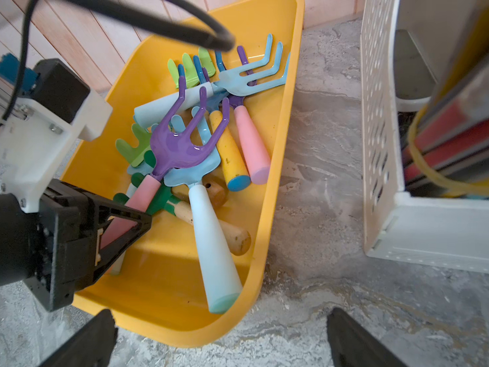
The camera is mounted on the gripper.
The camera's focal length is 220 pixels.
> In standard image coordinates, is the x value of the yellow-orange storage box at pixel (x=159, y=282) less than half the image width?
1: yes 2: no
1
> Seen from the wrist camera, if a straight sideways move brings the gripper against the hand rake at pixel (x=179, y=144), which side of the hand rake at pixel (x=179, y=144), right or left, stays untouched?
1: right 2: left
2
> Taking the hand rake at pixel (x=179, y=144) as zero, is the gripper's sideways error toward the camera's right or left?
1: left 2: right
2
